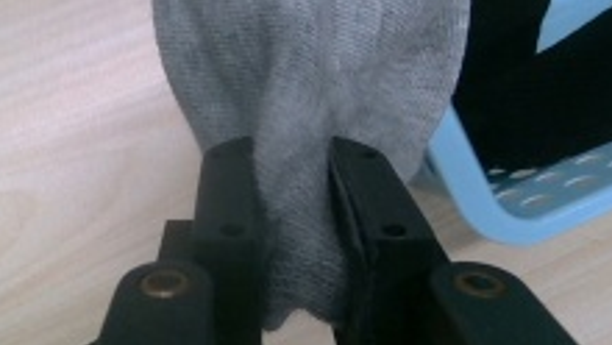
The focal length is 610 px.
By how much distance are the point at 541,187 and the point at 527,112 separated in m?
0.047

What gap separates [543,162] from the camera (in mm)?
219

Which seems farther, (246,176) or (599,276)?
(599,276)

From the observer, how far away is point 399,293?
82 mm

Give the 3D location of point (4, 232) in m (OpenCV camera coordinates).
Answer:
(-0.118, 0.024, 0.225)

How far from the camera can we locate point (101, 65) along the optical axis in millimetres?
229

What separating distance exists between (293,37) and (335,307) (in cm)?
4.2

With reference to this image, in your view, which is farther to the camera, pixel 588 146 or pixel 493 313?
pixel 588 146

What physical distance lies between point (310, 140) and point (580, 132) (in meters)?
0.161

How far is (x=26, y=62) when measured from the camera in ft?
0.734

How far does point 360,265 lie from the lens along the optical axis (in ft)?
0.276

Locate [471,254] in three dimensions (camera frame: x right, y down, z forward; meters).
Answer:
(0.067, 0.034, 0.261)

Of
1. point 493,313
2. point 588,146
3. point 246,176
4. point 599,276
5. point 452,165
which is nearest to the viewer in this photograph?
point 493,313

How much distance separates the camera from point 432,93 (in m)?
0.129

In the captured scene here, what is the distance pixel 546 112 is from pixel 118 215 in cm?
16.8

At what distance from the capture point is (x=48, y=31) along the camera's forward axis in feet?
0.738

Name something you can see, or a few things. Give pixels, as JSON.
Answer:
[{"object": "grey sock", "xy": [312, 26]}]

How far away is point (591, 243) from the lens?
27.2 cm
